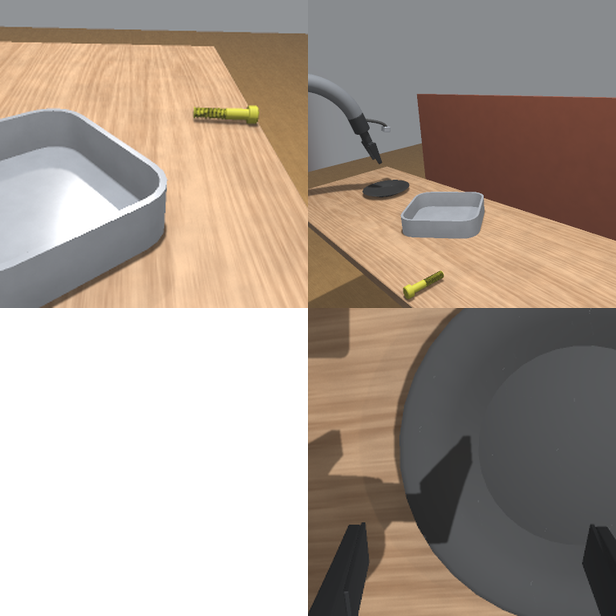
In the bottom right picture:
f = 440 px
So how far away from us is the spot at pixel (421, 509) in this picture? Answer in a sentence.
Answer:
Measured from the camera, the spot at pixel (421, 509) is 26.3 cm away.
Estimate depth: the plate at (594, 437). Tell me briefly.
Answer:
The depth of the plate at (594, 437) is 26.1 cm.
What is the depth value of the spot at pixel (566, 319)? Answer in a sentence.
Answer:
The range from the camera to the spot at pixel (566, 319) is 24.0 cm.
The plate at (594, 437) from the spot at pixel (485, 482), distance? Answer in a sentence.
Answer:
distance from the plate at (594, 437) to the spot at pixel (485, 482) is roughly 7.0 cm
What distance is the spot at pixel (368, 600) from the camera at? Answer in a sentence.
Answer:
From the viewpoint of this photo, the spot at pixel (368, 600) is 30.1 cm away.
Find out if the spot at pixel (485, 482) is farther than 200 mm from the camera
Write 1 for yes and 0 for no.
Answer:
1
